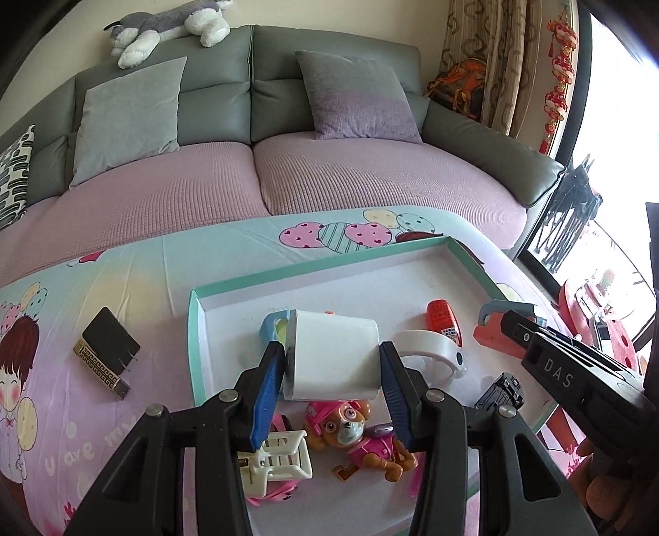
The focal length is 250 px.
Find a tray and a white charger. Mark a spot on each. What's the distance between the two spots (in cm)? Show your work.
Tray: at (196, 330), depth: about 18.3 cm
White charger: at (333, 356), depth: about 10.7 cm
Difference in the image plane: about 10.9 cm
Depth difference = 18.3 - 10.7 = 7.6 cm
Distance = sqrt(difference in the image plane^2 + depth difference^2) = sqrt(10.9^2 + 7.6^2) = 13.3 cm
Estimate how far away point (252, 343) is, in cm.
20.1
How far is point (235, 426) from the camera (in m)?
0.07
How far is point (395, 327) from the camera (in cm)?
22.3
